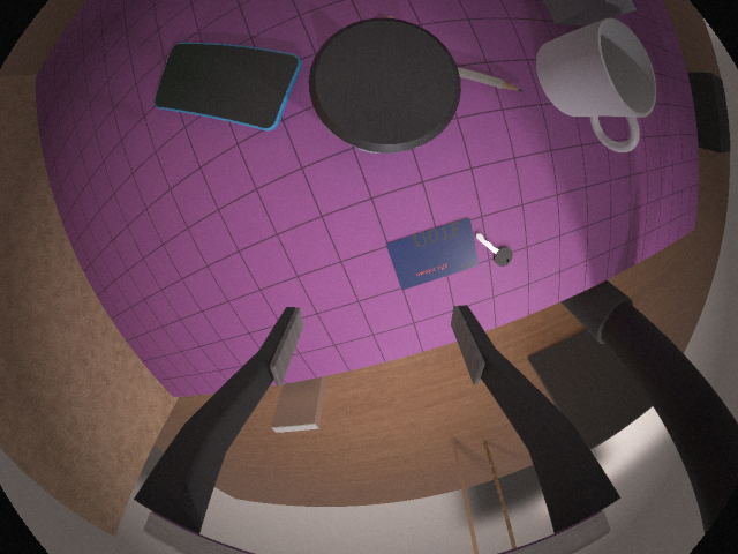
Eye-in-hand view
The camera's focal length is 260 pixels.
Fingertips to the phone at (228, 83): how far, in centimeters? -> Approx. 23.7 cm.
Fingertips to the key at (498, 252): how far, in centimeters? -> Approx. 19.8 cm.
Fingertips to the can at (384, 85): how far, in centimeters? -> Approx. 10.4 cm.
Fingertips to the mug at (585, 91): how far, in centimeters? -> Approx. 24.6 cm.
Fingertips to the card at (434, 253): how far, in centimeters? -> Approx. 16.2 cm.
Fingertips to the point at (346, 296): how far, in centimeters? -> Approx. 16.9 cm.
